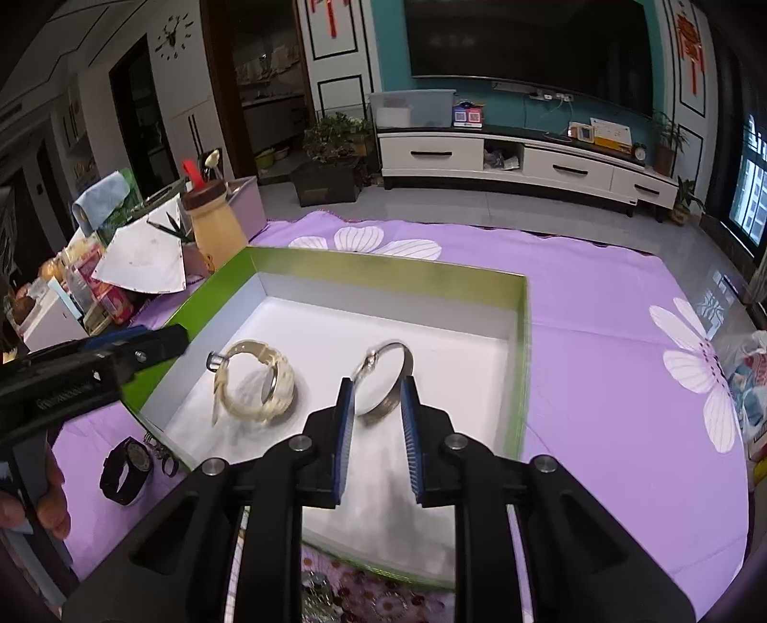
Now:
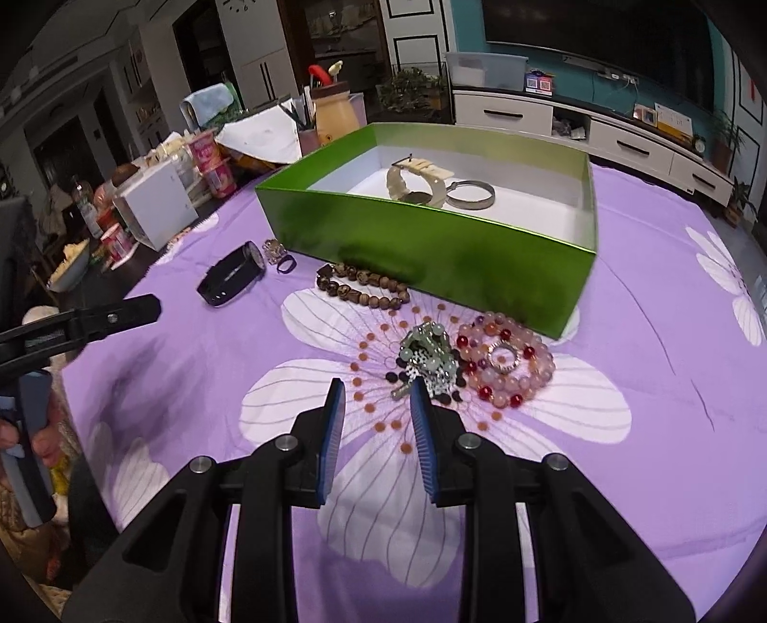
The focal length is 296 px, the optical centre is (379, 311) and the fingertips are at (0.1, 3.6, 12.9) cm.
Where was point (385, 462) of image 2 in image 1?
out of view
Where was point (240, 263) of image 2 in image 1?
[127, 465]
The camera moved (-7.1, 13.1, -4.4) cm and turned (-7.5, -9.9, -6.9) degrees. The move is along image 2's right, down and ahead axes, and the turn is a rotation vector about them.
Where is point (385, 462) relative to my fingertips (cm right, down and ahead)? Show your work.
In image 1: out of view, so can't triangulate
Depth by eye ≈ 14.4 cm
Right of the camera ≈ 0.3 cm
Down from the camera ≈ 8.1 cm
From the fingertips = (right, down, depth) - fingertips = (0.3, 8.1, 14.4) - (0.1, 3.6, 12.9) = (0.2, 4.5, 1.5) cm
Is that point where the fingertips would close? no
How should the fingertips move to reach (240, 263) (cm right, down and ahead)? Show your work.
In image 1: (127, 465)
Lens distortion: too large to triangulate
Depth by eye ≈ 24.6 cm
Right of the camera ≈ -12.6 cm
Down from the camera ≈ -4.4 cm
From the fingertips = (right, down, depth) - fingertips = (-12.6, -4.4, 24.6) - (0.1, 3.6, 12.9) = (-12.7, -8.0, 11.7) cm
Is that point where the fingertips would close? no
